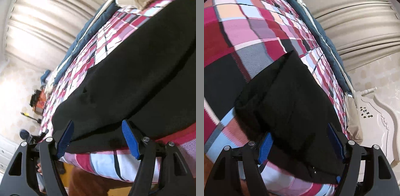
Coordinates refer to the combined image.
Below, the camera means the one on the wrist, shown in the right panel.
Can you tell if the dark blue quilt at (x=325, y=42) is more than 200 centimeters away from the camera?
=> no
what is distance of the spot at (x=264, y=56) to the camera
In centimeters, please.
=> 12.8 centimeters
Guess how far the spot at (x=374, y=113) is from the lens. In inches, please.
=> 35.9 inches
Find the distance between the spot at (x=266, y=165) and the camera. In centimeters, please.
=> 8.5 centimeters
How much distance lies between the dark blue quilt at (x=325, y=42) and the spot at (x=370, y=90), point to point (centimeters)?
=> 119.7 centimeters
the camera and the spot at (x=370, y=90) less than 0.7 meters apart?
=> no
